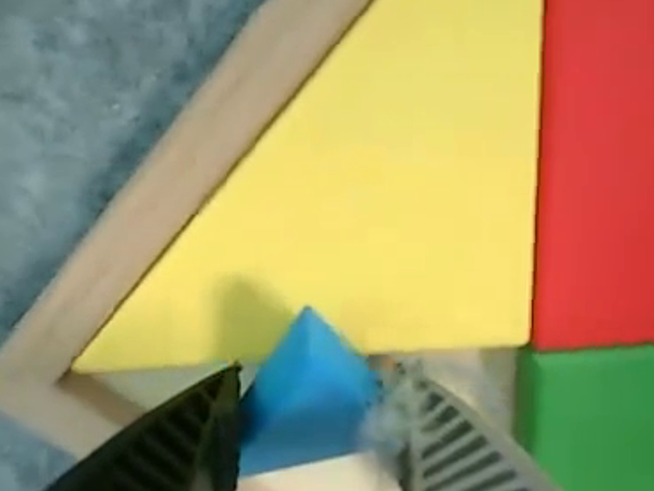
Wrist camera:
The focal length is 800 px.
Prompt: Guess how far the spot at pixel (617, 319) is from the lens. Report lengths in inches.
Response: 4.7 in.

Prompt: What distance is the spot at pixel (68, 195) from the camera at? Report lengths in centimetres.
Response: 11.9 cm.

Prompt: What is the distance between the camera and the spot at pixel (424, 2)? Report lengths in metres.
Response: 0.099 m.

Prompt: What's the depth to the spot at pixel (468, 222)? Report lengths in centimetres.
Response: 11.2 cm.

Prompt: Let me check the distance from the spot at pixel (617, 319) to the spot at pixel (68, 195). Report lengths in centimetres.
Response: 8.3 cm.

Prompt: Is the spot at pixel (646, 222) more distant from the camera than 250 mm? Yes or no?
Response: No.

